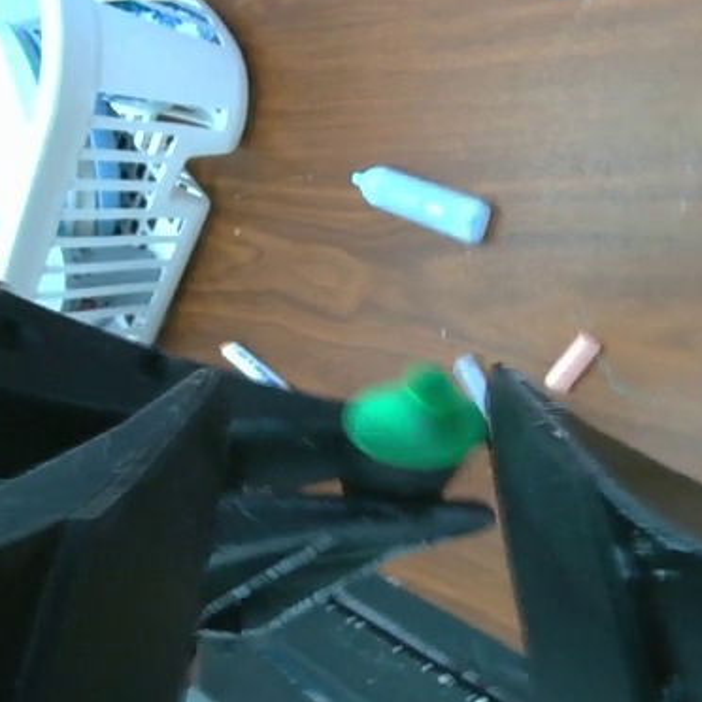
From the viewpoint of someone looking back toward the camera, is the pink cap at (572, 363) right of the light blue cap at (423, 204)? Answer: no
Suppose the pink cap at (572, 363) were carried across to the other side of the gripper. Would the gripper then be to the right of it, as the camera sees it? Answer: yes
